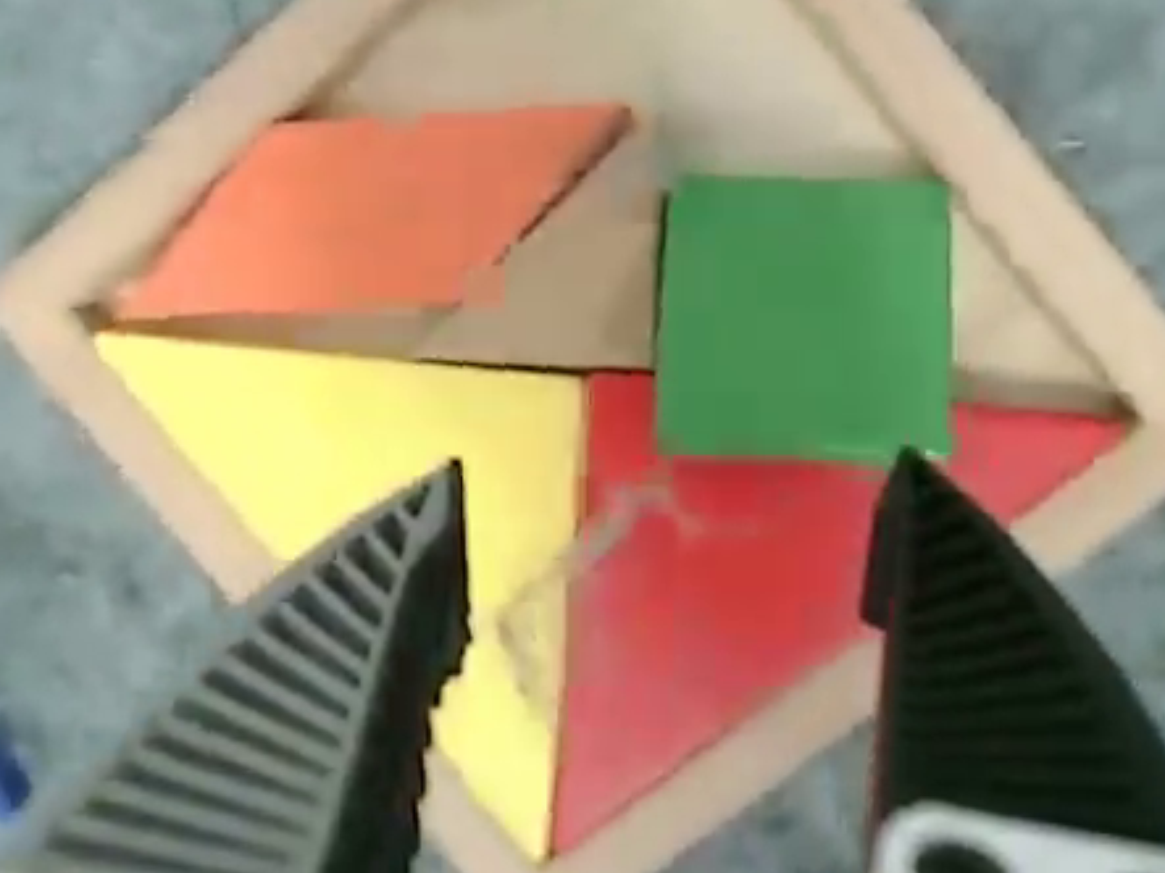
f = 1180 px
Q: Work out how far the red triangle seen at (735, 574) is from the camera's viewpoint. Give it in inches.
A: I'd say 6 inches.
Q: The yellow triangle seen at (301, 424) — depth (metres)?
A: Somewhere near 0.16 metres.
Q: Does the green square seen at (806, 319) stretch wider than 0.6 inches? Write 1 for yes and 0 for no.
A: 1
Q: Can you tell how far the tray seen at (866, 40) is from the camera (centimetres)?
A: Roughly 15 centimetres.
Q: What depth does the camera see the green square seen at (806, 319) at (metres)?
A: I'd estimate 0.15 metres.
